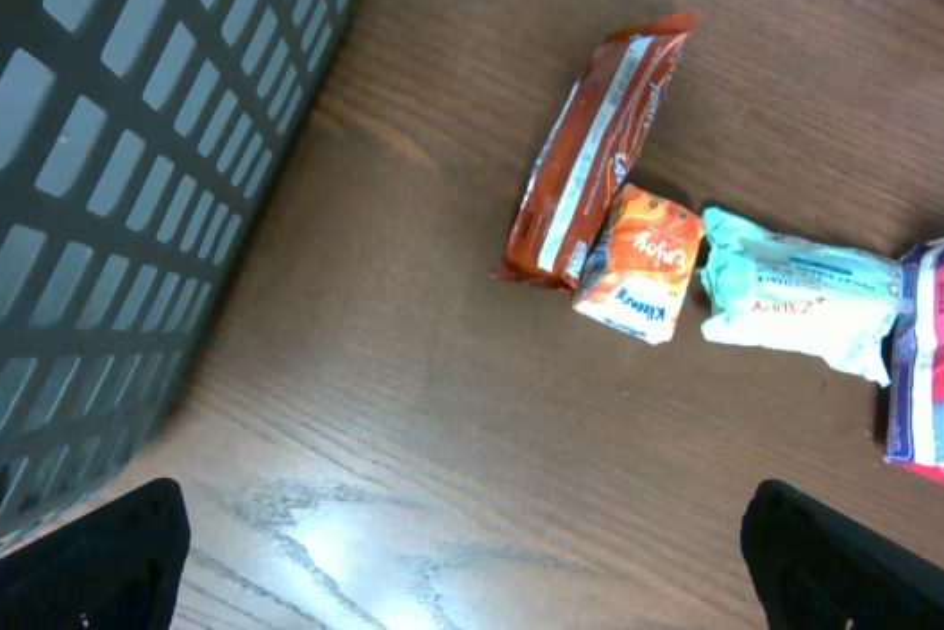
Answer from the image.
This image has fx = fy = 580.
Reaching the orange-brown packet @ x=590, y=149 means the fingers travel 69 mm right, 12 mm up and 247 mm forward.
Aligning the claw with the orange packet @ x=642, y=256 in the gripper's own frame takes 95 mm right and 38 mm down.
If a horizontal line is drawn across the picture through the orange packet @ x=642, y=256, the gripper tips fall below it.
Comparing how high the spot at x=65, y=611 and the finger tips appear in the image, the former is lower.
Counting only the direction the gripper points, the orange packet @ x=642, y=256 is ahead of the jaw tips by 216 mm.
